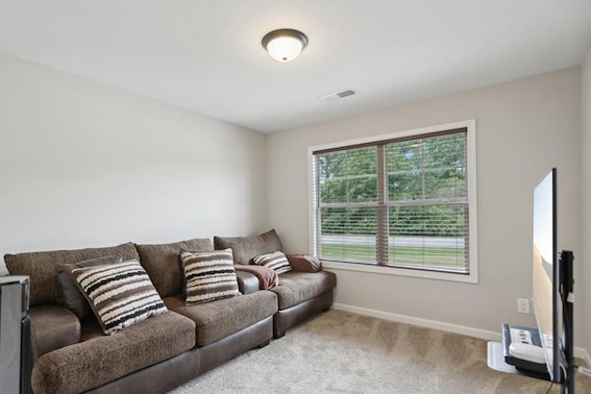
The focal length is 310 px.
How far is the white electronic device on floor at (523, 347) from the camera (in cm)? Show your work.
Endpoints: (503, 324), (548, 376)
Real size ≈ 29.1 cm
Size in the image = √((548 − 503)² + (376 − 324)²) = 69 px
Distance = focal length × real size ÷ size in the image = 310 × 29.1 ÷ 69 = 130.7 cm
